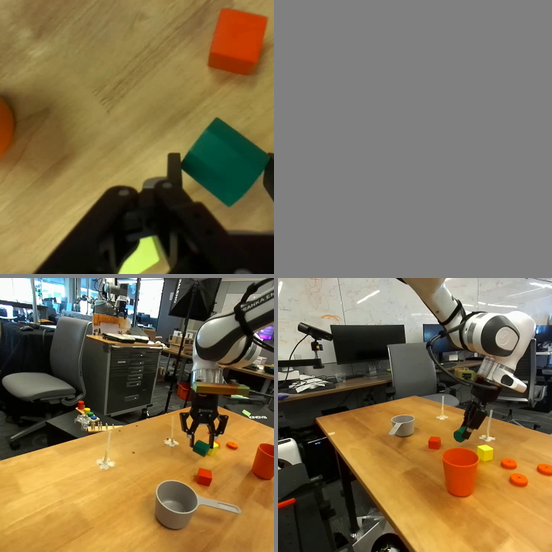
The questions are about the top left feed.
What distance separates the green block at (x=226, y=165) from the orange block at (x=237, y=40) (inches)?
Around 3.4 in.

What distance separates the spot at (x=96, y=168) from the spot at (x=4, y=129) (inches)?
Around 2.8 in.

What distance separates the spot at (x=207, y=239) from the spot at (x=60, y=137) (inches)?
Around 6.7 in.

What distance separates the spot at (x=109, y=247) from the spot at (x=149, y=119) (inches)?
Around 5.2 in.

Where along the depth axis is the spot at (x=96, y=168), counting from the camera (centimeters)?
The depth is 22.1 cm.

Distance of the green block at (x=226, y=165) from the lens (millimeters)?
Roughly 154 mm from the viewpoint.

